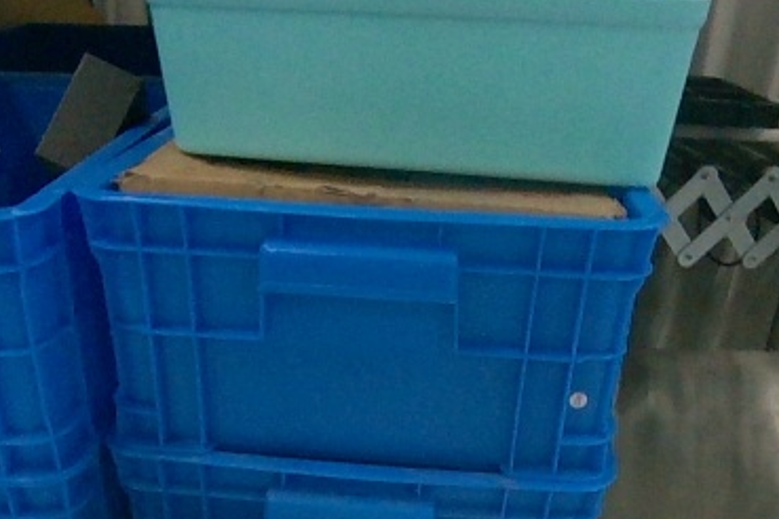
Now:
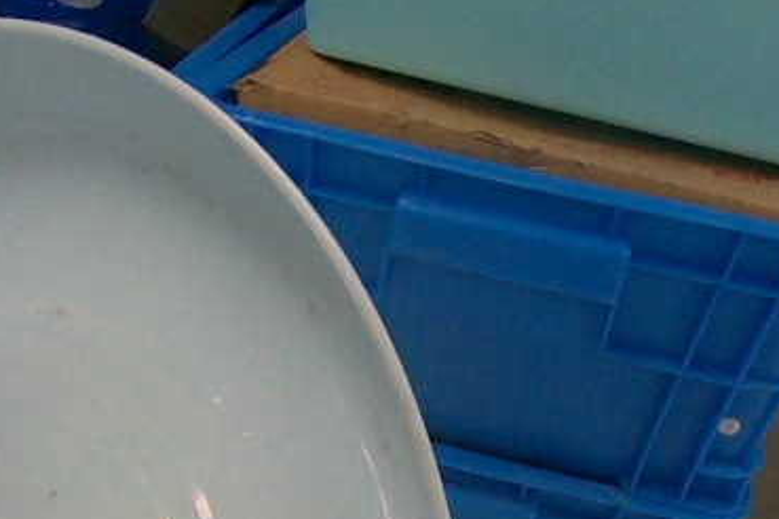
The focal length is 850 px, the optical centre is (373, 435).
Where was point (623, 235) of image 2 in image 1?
[449, 245]
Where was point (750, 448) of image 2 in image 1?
[601, 416]
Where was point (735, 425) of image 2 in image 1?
[583, 397]
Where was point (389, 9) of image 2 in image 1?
[237, 106]
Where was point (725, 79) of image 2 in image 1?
[513, 120]
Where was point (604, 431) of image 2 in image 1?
[476, 422]
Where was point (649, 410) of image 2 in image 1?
[508, 396]
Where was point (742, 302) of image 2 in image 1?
[558, 288]
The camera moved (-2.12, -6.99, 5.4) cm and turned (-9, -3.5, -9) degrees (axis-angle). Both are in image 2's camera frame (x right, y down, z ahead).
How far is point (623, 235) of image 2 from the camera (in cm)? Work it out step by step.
In image 1: (449, 245)
Lens distortion: small
Without the rotation = (449, 245) rotated by (9, 3.5, 9) degrees = (548, 116)
Parallax in y = 116 − 235 = -119 px
Pixels from centre = 116 − 435 = -319 px
Depth = (focal length × move down − pixels from centre × move ahead) / parallax = (850 × (-6.99) − (-319) × 5.4) / (-119) = (-5941.5 − (-1722.6)) / (-119) = -4218.9 / (-119) = 35.5 cm
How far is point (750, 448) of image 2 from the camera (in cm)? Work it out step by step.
In image 1: (601, 416)
Lens distortion: small
Without the rotation = (601, 416) rotated by (9, 3.5, 9) degrees = (672, 321)
Parallax in y = 321 − 448 = -127 px
Pixels from centre = 321 − 435 = -114 px
Depth = (focal length × move down − pixels from centre × move ahead) / parallax = (850 × (-6.99) − (-114) × 5.4) / (-127) = (-5941.5 − (-615.6)) / (-127) = -5325.9 / (-127) = 41.9 cm
